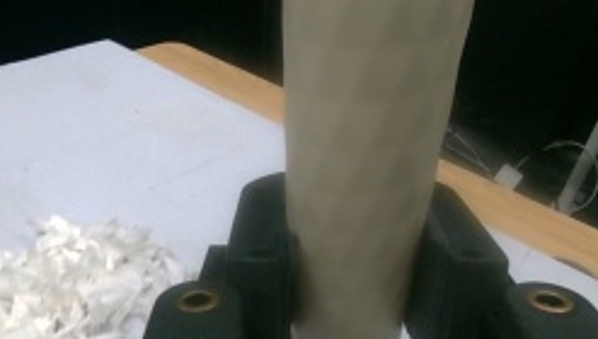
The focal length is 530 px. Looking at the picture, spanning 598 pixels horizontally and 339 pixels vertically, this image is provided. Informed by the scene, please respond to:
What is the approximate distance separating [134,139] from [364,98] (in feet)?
1.360

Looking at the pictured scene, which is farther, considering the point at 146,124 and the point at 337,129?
the point at 146,124

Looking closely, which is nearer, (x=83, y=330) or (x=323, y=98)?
(x=323, y=98)

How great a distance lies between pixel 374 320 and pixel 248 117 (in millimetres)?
431

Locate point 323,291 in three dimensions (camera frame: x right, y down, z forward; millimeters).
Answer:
(4, 20, 85)

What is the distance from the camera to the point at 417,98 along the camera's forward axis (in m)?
0.067

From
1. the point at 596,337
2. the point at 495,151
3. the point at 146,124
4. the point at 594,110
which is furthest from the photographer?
the point at 495,151

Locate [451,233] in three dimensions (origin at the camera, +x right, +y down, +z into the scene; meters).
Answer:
(0.024, 0.010, 0.082)

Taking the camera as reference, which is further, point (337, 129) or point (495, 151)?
point (495, 151)

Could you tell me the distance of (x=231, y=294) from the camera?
0.072 metres

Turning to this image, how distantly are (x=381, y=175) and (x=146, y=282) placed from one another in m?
0.265

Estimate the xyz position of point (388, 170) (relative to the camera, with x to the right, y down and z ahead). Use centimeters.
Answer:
(1.2, 0.0, 7.2)

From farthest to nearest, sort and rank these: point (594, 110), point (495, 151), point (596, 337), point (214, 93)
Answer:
point (495, 151), point (594, 110), point (214, 93), point (596, 337)

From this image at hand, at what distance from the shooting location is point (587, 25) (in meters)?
1.462

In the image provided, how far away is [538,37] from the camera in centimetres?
159.6

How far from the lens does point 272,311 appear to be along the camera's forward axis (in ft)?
0.251

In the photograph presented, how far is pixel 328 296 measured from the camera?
0.279 ft

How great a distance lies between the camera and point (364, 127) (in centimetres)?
6.8

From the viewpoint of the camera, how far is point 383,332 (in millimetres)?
91

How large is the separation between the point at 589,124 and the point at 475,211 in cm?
129.7

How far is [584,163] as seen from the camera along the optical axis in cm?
148.1

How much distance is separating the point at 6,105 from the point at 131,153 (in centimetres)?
14.3

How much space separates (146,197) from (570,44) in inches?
58.40
